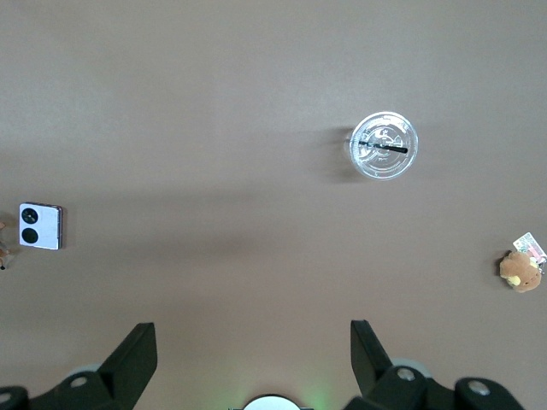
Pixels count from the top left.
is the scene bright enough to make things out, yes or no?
yes

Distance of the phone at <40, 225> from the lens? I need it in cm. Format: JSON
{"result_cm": 63.8}

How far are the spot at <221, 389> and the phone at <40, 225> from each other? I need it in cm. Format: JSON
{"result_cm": 50.7}

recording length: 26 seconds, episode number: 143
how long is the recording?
26 seconds

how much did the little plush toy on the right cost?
i can't tell its price from the photo.

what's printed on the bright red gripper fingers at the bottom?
the gripper fingers are actually black, not red, and i don't see any print on them.

